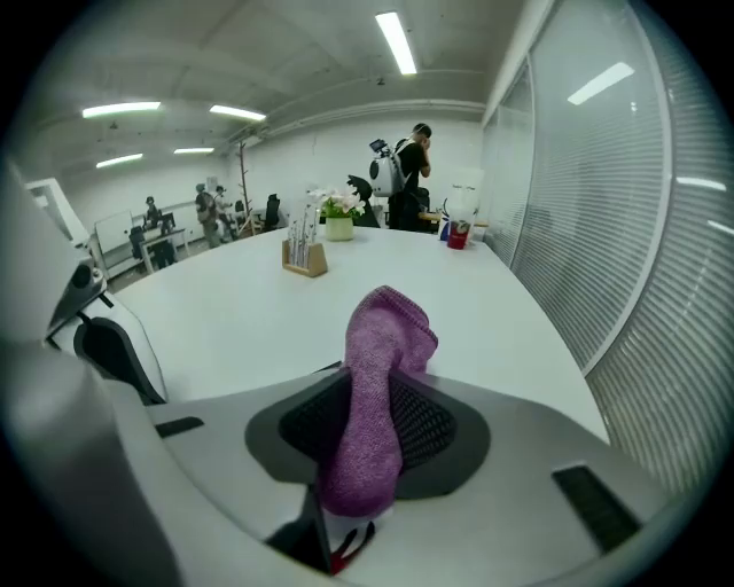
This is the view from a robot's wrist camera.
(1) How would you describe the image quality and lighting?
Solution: It is a wide fisheye view with dark corners, lit by bright ceiling lights, and the background is a bit soft.
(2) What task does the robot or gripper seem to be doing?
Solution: Handling a cloth at a table
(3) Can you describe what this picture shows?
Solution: A grey gripper holds a purple cloth by a white table with flowers in a pot, a small wooden holder and a red cup on it, while people stand in the office-like room beyond.
(4) Which is closer to the camera if you compare point (x=268, y=193) and point (x=398, y=128)?
Solution: Point (x=398, y=128) is nearer.
(5) What depth does the camera see point (x=381, y=211) at?
Solution: The depth is 3.57 metres.
(6) What's the z-distance of the purple terry cloth at (x=384, y=343) from the camera?
Solution: Depth: 0.11 metres.
